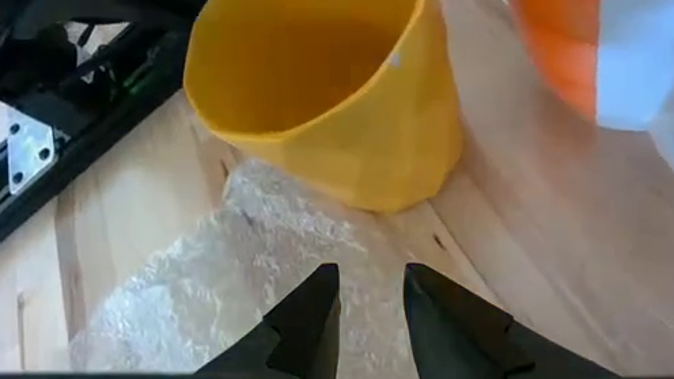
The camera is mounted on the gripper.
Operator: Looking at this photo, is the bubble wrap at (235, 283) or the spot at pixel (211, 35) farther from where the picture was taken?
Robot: The bubble wrap at (235, 283).
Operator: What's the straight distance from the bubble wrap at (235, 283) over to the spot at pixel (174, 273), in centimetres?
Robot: 5.0 cm.
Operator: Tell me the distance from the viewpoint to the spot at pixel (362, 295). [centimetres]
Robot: 21.9 cm.
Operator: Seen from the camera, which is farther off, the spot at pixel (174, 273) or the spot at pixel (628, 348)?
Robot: The spot at pixel (174, 273).
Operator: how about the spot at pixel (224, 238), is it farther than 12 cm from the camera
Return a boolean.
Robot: True
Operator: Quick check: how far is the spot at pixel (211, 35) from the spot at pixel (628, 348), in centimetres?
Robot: 19.4 cm.
